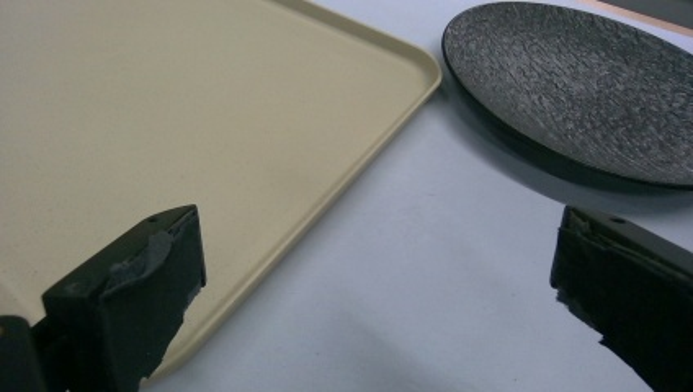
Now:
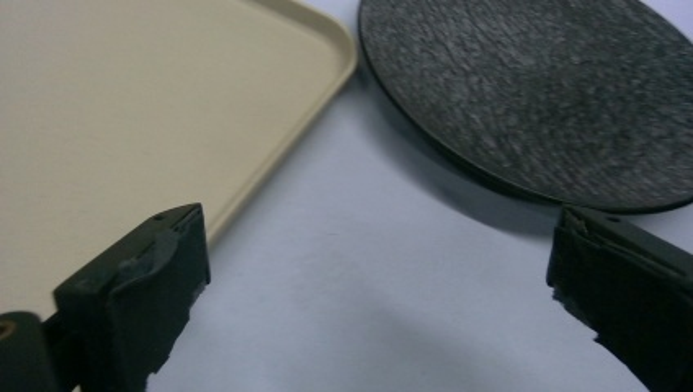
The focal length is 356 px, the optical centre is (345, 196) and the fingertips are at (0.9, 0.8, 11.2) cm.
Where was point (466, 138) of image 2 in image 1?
[533, 131]
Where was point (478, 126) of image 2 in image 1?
[542, 126]
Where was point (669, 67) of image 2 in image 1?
out of view
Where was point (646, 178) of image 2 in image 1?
[690, 169]
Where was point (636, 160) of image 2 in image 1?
[682, 158]
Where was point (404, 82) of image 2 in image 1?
[481, 92]
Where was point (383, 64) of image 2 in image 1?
[465, 78]
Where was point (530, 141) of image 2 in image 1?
[586, 140]
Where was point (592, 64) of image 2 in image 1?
[635, 91]
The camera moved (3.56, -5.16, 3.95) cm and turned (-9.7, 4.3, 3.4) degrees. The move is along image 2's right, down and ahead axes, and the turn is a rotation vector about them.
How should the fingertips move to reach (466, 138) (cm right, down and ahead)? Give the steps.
In image 1: (533, 131)
Lens distortion: small
Without the rotation = (533, 131) rotated by (9.7, -4.3, -3.4) degrees = (502, 59)
Disparity in y = 59 − 138 = -79 px
Pixels from centre = 59 − 196 = -137 px
Depth = (focal length × move down − pixels from centre × move ahead) ÷ disparity = (356 × (-5.16) − (-137) × 3.95) ÷ (-79) = (-1836.96 − (-541.15)) ÷ (-79) = -1295.81 ÷ (-79) = 16.4 cm
Right of the camera = (x − centre x) × depth ÷ focal length = (466 − 345) × 16.4 ÷ 356 = 5.6 cm
Down from the camera = (y − centre y) × depth ÷ focal length = (138 − 196) × 16.4 ÷ 356 = -2.7 cm
Offset = (right, down, depth) − fingertips = (5.6, -2.7, 16.4) − (0.9, 0.8, 11.2) = (4.7, -3.5, 5.2) cm
Would the fingertips close on that exact spot? no
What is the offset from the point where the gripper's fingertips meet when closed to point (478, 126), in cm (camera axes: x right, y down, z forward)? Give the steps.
In image 1: (542, 126)
Lens distortion: small
Without the rotation = (542, 126) rotated by (9.7, -4.3, -3.4) degrees = (511, 53)
Disparity in y = 53 − 126 = -73 px
Pixels from centre = 53 − 196 = -143 px
Depth = (focal length × move down − pixels from centre × move ahead) ÷ disparity = (356 × (-5.16) − (-143) × 3.95) ÷ (-73) = (-1836.96 − (-564.85)) ÷ (-73) = -1272.11 ÷ (-73) = 17.4 cm
Right of the camera = (x − centre x) × depth ÷ focal length = (478 − 345) × 17.4 ÷ 356 = 6.5 cm
Down from the camera = (y − centre y) × depth ÷ focal length = (126 − 196) × 17.4 ÷ 356 = -3.4 cm
Offset = (right, down, depth) − fingertips = (6.5, -3.4, 17.4) − (0.9, 0.8, 11.2) = (5.6, -4.2, 6.2) cm
Would the fingertips close on that exact spot? no
